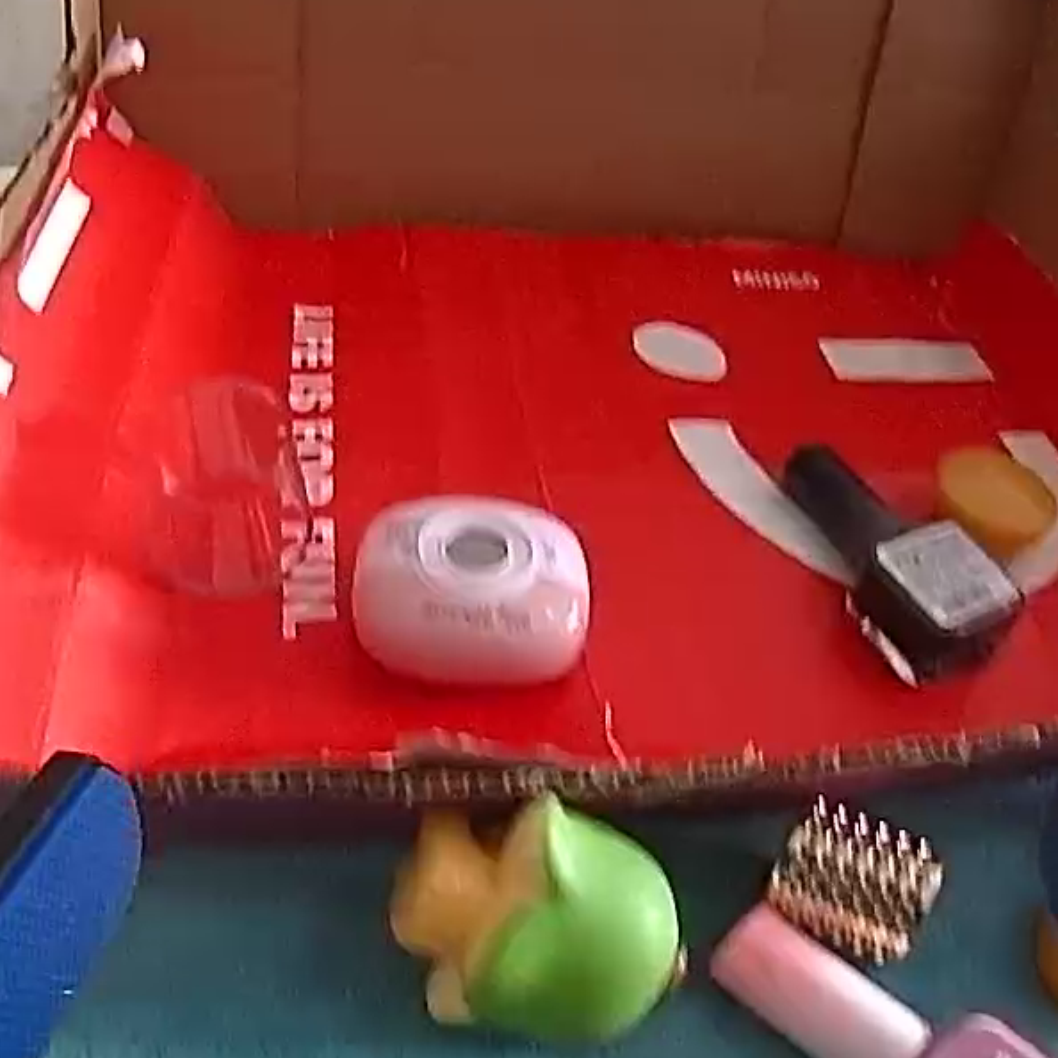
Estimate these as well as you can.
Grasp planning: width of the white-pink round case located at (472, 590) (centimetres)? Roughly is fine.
It's about 5 centimetres across.
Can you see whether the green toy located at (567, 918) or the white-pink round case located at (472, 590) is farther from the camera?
I'd go with the white-pink round case.
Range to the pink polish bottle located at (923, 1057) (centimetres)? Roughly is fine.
It's 17 centimetres away.
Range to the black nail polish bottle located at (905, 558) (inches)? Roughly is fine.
The depth is 10 inches.
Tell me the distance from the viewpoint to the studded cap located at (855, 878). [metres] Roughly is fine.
Looks like 0.19 metres.
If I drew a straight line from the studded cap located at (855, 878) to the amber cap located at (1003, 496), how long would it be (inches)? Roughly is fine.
It's about 6 inches.
